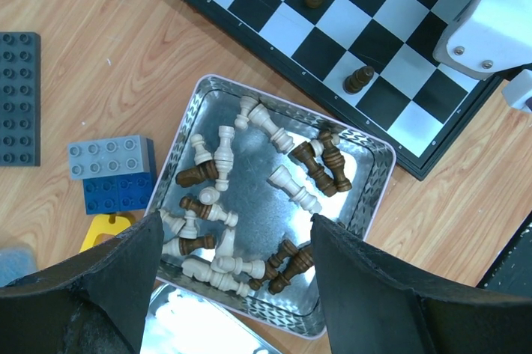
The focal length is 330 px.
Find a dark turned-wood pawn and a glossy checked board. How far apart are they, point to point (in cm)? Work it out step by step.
Dark turned-wood pawn: at (303, 153), depth: about 28.6 cm
Glossy checked board: at (417, 104), depth: about 28.1 cm
Offset in the image plane: about 10.8 cm
Depth offset = 28.6 - 28.1 = 0.5 cm
Total distance = sqrt(offset in the image plane^2 + depth offset^2) = sqrt(10.8^2 + 0.5^2) = 10.8 cm
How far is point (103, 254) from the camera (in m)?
0.094
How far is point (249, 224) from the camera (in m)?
0.304
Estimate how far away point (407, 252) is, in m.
0.303
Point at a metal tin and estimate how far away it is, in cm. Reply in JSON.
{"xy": [274, 220], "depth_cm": 30.3}
